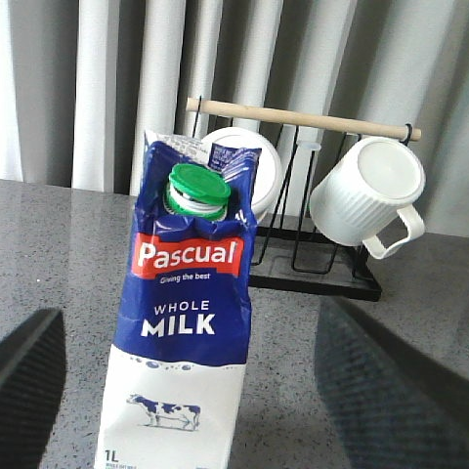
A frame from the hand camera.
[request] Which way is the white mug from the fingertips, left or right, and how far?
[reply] 162 mm right, more or less.
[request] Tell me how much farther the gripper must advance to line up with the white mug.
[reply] Approximately 322 mm.
